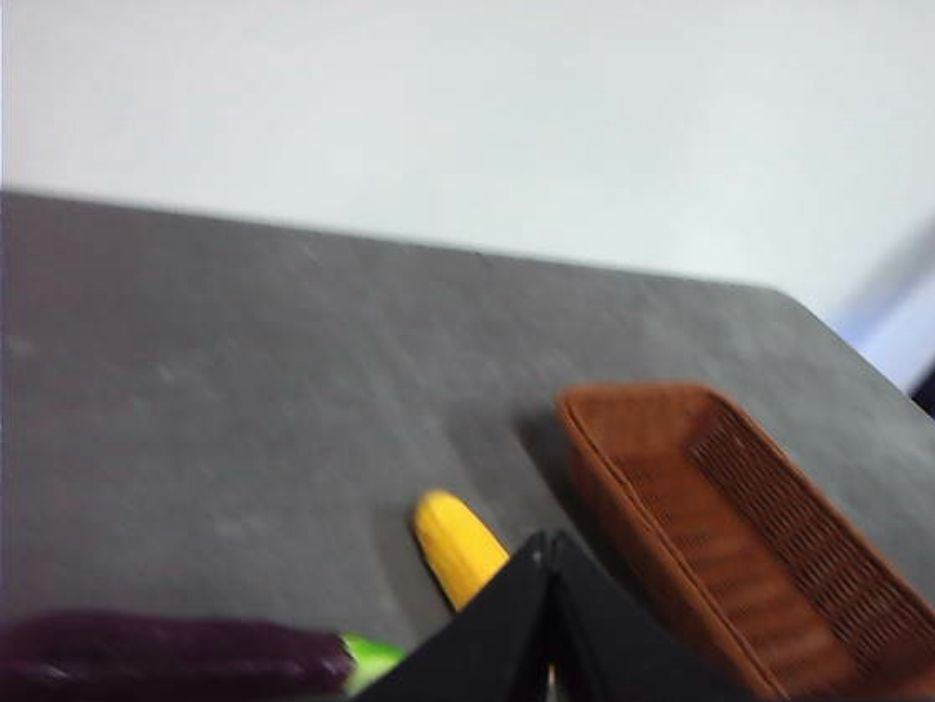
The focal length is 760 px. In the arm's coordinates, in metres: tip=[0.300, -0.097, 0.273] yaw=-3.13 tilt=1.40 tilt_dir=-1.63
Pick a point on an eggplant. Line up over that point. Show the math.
Eggplant: pixel (72, 665)
Spot straight below the gripper: below the picture
Gap right in the picture ≈ -0.123 m
Gap up in the picture ≈ 0.111 m
Picture right, in the arm's axes = (cos(yaw), sin(yaw)) = (cos(-3.13), sin(-3.13)) = (-1.000, -0.012)
Picture up, in the arm's axes = (-sin(yaw), cos(yaw)) = (0.012, -1.000)
Move = gap right × picture right + gap up × picture up = -0.123 × (-1.000, -0.012) + 0.111 × (0.012, -1.000) = (0.124, -0.110) m
New position = tip + move = (0.300, -0.097) + (0.124, -0.110) = (0.424, -0.207) m
Distance to move = √(0.124² + (-0.110)²) = 0.166 m
Lined up already (within 0.02 m)? 0.166 ≥ 0.02, so no
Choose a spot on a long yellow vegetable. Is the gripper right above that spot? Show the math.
Long yellow vegetable: pixel (463, 552)
Spot straight below the gripper: below the picture
Gap right in the picture ≈ 0.030 m
Gap up in the picture ≈ 0.236 m
Picture right, in the arm's axes = (cos(yaw), sin(yaw)) = (cos(-3.13), sin(-3.13)) = (-1.000, -0.012)
Picture up, in the arm's axes = (-sin(yaw), cos(yaw)) = (0.012, -1.000)
Move = gap right × picture right + gap up × picture up = 0.030 × (-1.000, -0.012) + 0.236 × (0.012, -1.000) = (-0.027, -0.236) m
New position = tip + move = (0.300, -0.097) + (-0.027, -0.236) = (0.273, -0.333) m
Distance to move = √((-0.027)² + (-0.236)²) = 0.238 m
Lined up (within 0.02 m)? 0.238 ≥ 0.02, so no
